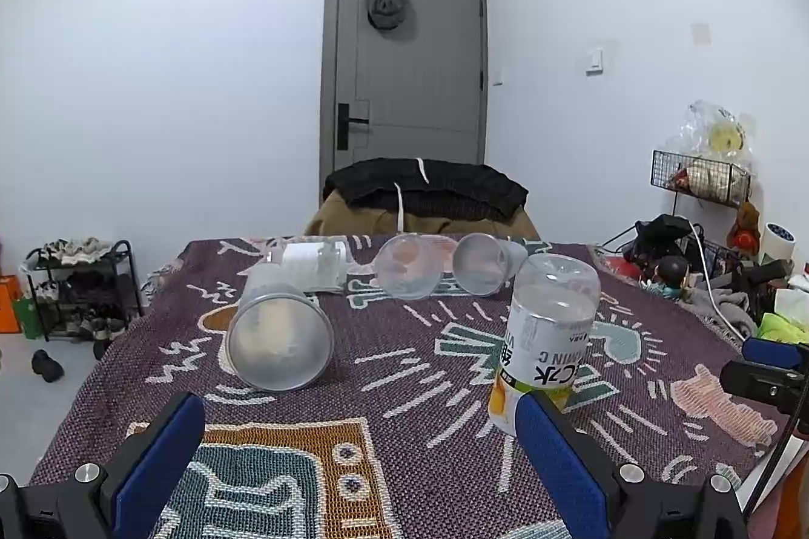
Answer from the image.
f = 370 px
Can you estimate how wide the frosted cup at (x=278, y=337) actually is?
84 millimetres
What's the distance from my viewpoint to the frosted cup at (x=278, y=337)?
294 millimetres
